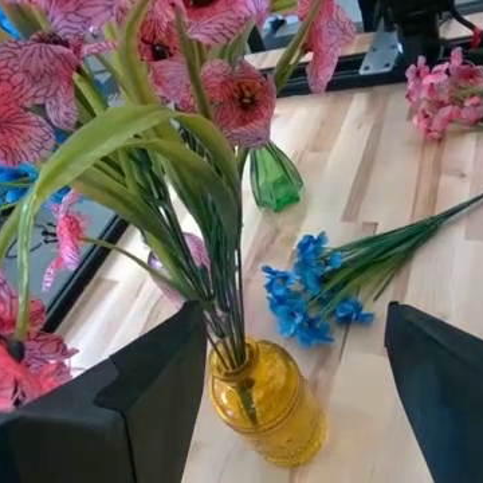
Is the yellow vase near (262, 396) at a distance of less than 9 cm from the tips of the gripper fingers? no
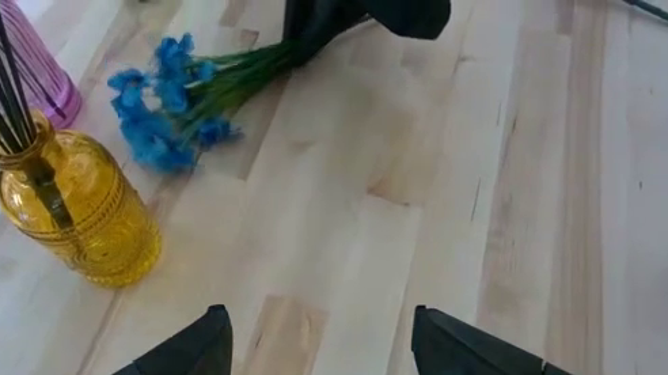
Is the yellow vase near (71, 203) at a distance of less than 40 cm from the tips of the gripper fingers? yes
